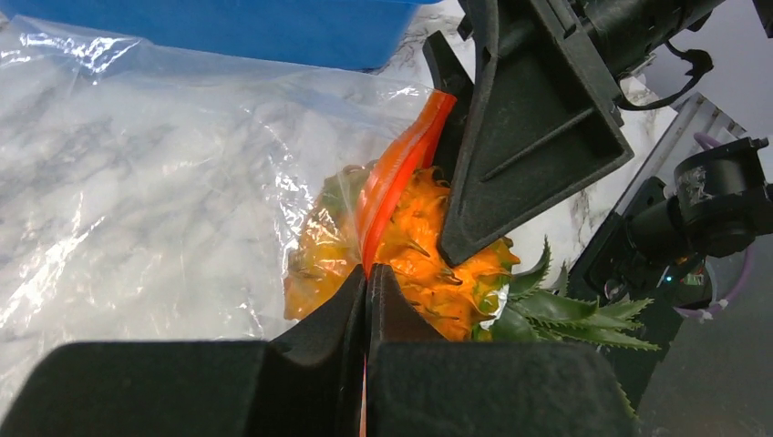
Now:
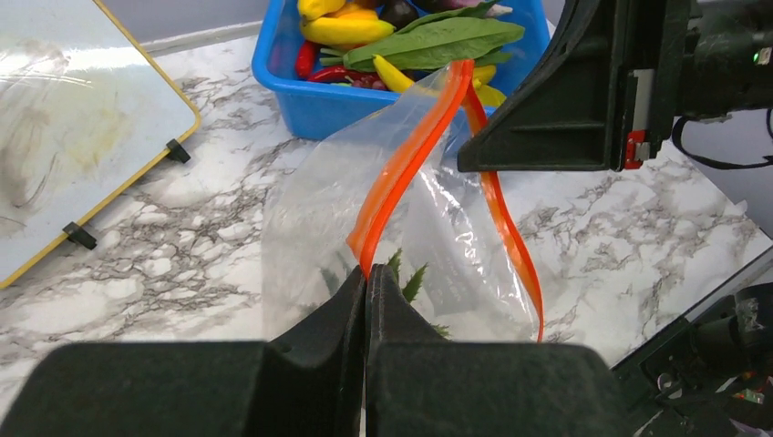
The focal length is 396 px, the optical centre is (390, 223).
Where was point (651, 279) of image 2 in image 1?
hidden
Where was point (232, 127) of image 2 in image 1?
out of view
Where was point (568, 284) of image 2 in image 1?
hidden
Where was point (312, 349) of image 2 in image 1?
on the gripper
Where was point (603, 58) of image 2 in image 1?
moved
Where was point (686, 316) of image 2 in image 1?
[616, 210]
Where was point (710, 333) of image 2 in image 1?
[645, 223]
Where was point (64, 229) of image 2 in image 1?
out of view
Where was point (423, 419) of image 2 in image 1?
on the gripper
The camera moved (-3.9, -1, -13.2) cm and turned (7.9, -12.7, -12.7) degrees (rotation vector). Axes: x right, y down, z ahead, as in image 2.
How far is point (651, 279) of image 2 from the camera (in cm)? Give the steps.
Match in image 1: hidden, so can't triangulate
Estimated depth: about 54.8 cm
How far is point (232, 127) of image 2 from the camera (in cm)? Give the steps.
Match in image 1: out of view, so can't triangulate
Estimated depth: about 56.1 cm
